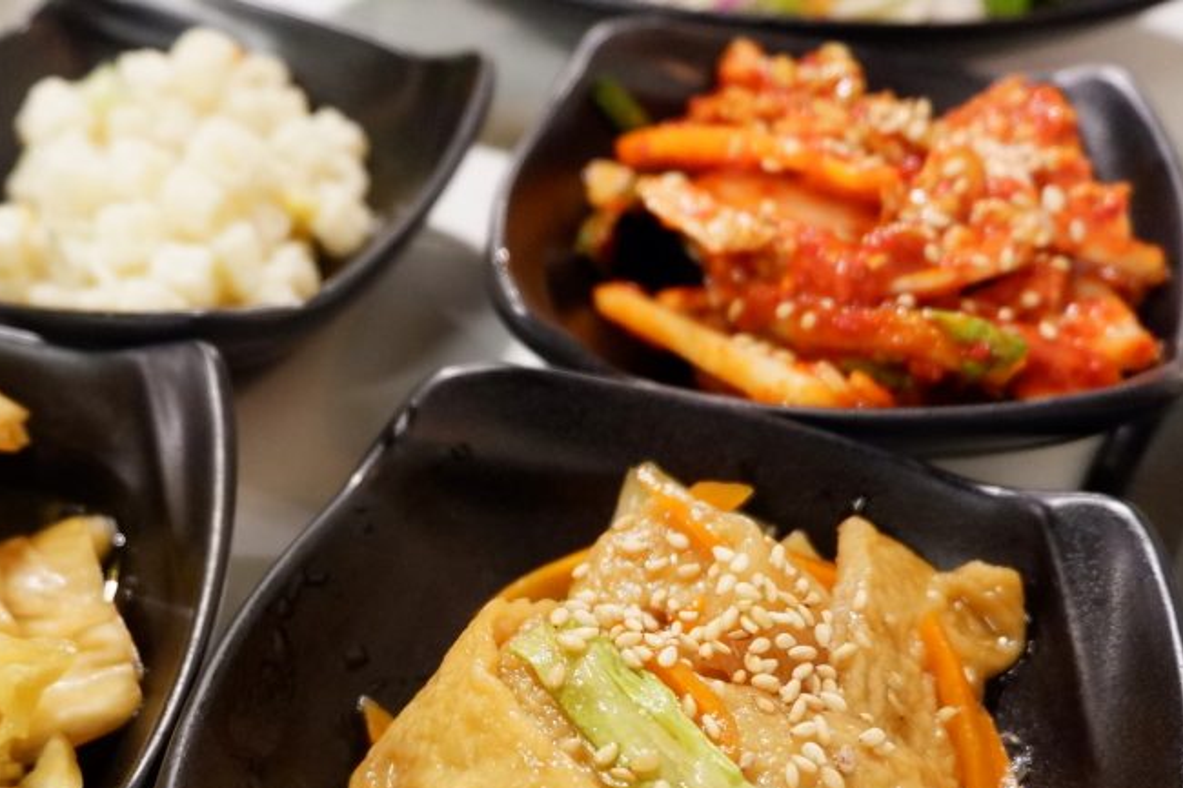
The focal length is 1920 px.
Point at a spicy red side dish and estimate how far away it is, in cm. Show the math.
Position in the image: (878, 241)
Opposite edges: (586, 190), (1162, 281)
Size in the image = √((1162 − 586)² + (281 − 190)²) = 583 px
Physical size ≈ 8.7 cm
Depth = focal length × physical size / size in the image = 1920 × 8.7 / 583 = 28.7 cm
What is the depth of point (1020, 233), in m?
0.280
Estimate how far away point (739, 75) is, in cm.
32.4
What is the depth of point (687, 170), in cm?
31.2
